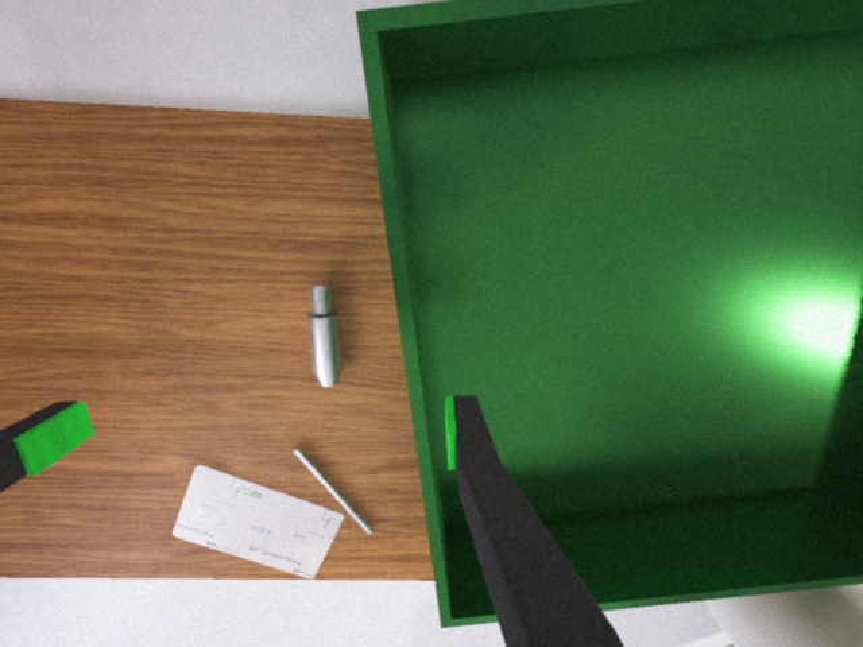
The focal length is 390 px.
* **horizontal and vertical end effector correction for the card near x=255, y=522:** 5.2 centimetres to the left, then 11.5 centimetres down
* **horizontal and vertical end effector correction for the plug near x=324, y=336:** 0.1 centimetres to the right, then 0.3 centimetres up
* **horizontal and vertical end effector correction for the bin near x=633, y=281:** 14.5 centimetres to the right, then 2.5 centimetres up
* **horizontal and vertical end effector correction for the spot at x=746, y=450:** 22.4 centimetres to the right, then 7.1 centimetres down
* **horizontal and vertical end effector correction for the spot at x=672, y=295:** 16.5 centimetres to the right, then 1.8 centimetres up
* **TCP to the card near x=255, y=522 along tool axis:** 7.6 centimetres
